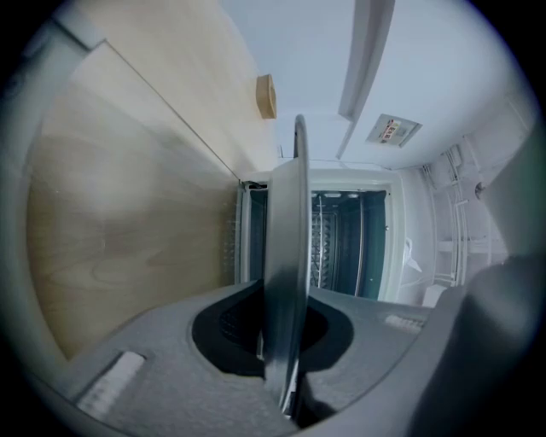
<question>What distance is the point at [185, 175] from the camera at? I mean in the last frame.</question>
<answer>roughly 11.5 cm</answer>
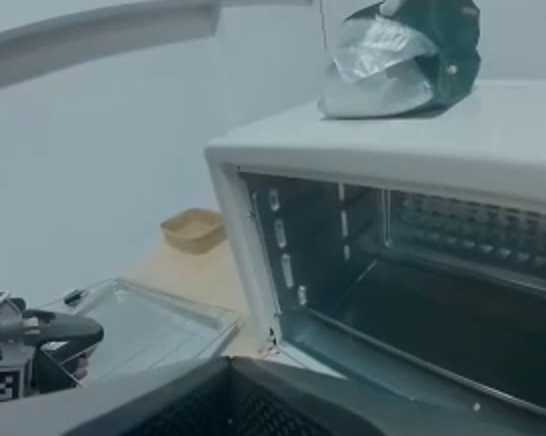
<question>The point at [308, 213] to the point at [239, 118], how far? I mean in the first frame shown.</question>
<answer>roughly 27.3 cm</answer>
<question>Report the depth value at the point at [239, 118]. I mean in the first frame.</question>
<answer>roughly 22.9 cm</answer>
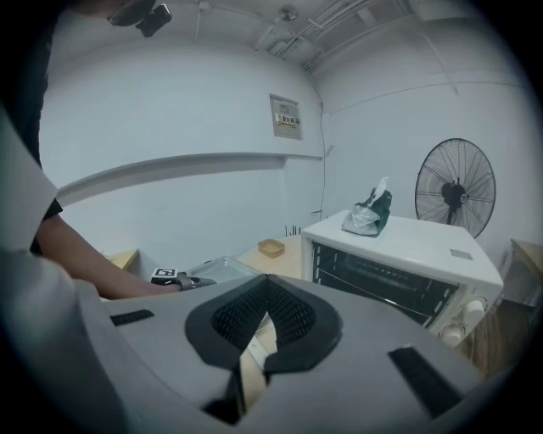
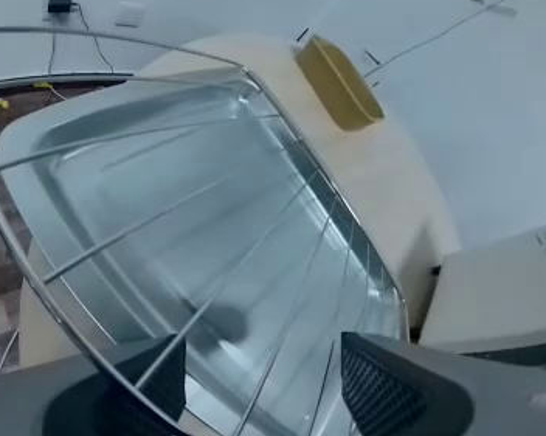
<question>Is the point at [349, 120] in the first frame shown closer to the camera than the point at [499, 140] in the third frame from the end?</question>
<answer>no</answer>
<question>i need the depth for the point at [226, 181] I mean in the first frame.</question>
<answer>roughly 19.4 cm</answer>
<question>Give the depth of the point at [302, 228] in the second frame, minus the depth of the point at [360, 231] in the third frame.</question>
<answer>8.4 cm</answer>
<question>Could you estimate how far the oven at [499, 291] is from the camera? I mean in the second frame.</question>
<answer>roughly 35.3 cm</answer>
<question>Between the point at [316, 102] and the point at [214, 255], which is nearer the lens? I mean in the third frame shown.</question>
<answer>the point at [214, 255]</answer>
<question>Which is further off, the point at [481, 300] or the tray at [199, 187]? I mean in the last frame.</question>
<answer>the point at [481, 300]</answer>
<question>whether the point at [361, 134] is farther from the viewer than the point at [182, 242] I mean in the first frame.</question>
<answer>yes</answer>
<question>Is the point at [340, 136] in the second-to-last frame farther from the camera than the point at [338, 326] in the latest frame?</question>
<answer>yes</answer>
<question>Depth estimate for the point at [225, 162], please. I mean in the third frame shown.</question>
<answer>roughly 123.4 cm</answer>
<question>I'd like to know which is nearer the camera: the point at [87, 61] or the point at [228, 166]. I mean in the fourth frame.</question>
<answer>the point at [228, 166]</answer>
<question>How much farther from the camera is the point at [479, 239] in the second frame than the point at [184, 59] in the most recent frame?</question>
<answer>17.7 cm</answer>
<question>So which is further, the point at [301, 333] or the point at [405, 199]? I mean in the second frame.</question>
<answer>the point at [405, 199]</answer>
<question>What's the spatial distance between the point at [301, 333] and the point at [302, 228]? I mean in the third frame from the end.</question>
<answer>roughly 13.0 cm</answer>
